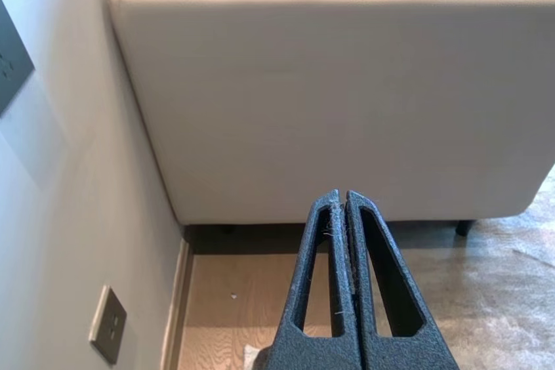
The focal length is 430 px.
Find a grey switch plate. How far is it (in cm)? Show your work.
Position in the image: (109, 321)
Edge pixels: (101, 354), (115, 293)
Size in the image = √((115 − 101)² + (354 − 293)²) = 63 px
Real size ≈ 8.8 cm
Depth = focal length × real size ÷ size in the image = 430 × 8.8 ÷ 63 = 60.1 cm
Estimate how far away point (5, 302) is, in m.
0.39
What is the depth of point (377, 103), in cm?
76.5
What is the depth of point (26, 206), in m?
0.42
